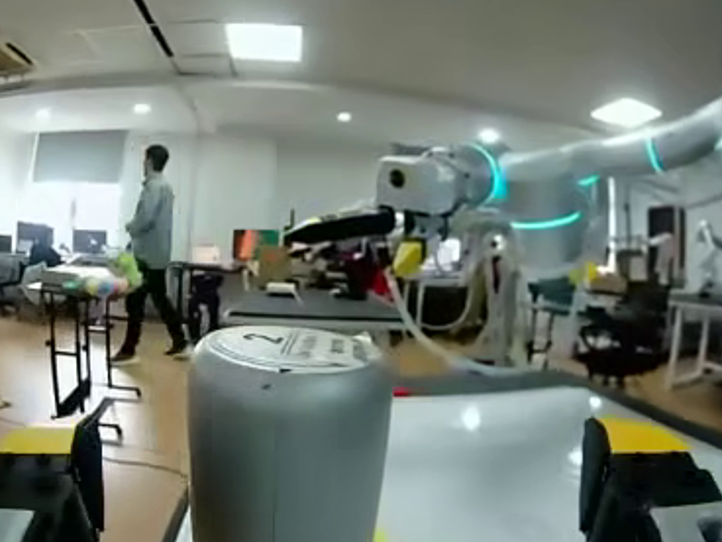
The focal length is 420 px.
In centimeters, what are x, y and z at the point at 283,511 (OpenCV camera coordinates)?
(-1.6, 5.0, 7.5)

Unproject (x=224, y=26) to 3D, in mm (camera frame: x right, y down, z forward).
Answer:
(-1016, -1819, 2599)

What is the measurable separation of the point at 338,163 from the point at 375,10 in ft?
7.985

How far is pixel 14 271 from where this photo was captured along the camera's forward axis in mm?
3538

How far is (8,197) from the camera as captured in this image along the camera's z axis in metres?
3.618

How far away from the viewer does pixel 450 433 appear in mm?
502

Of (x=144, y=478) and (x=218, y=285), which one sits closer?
(x=144, y=478)

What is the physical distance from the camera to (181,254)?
4.397 metres

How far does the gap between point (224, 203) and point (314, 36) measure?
231.0cm

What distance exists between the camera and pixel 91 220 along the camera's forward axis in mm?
4067

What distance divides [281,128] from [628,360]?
4.227 meters

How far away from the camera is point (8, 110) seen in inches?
127.80

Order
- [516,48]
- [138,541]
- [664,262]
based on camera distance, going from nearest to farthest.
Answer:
[138,541], [516,48], [664,262]

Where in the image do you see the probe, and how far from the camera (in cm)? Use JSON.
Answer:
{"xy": [289, 513], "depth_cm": 7.6}

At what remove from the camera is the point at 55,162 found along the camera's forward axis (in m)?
3.877

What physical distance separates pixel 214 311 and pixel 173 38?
99.36 inches

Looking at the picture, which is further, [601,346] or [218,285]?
[218,285]

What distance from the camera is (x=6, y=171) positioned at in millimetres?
3555
